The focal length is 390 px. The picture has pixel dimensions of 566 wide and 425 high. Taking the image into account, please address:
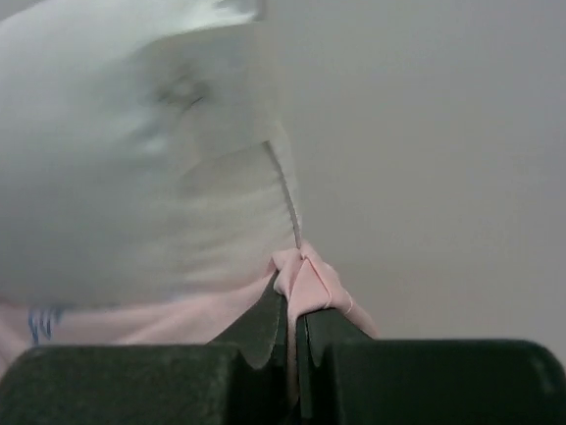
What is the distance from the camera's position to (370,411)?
0.101 ft

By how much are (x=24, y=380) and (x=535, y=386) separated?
1.70 inches

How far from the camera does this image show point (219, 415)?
0.03 metres

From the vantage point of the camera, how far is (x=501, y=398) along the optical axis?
1.20 inches

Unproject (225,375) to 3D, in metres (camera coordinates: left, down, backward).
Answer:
(0.005, 0.014, -0.034)

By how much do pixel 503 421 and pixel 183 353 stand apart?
2.7 centimetres

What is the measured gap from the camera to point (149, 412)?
3.0cm

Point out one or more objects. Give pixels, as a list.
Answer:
- white pillow [127,147]

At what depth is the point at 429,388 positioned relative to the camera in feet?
0.10

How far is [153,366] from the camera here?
33mm

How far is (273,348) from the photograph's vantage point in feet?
0.25

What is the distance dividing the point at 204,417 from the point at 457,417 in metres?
0.02

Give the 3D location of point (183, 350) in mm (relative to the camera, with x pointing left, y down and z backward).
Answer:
(9, 12, -35)

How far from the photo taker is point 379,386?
0.03 metres
